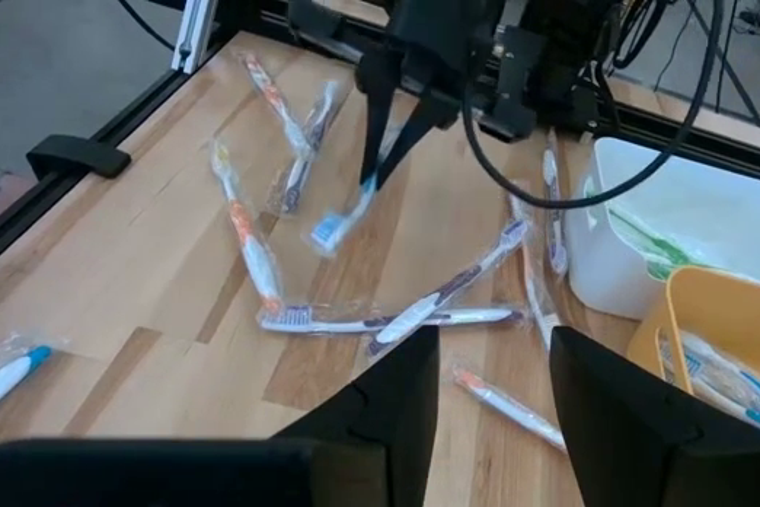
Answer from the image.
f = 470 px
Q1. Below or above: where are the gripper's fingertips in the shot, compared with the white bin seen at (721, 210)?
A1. below

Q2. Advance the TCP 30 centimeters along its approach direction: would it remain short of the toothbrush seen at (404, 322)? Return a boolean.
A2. false

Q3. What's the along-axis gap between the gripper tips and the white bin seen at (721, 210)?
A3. 0.351 meters

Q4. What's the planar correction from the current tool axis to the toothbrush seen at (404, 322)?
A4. left 0.043 meters and down 0.095 meters

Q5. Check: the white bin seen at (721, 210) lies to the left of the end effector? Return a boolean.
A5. false

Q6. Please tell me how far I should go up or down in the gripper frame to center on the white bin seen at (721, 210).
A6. down 0.056 meters

